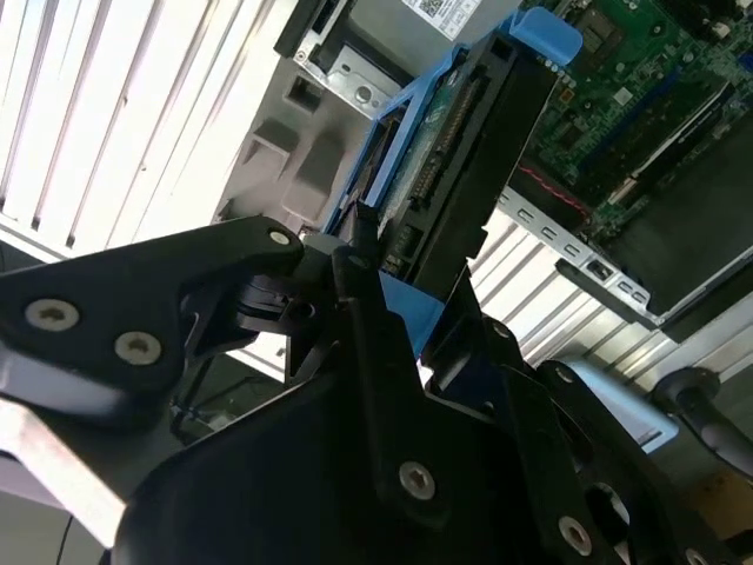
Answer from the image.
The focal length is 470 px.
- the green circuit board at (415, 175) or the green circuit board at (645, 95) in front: green circuit board at (415, 175)
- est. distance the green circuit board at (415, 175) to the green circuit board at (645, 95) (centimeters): 37.6
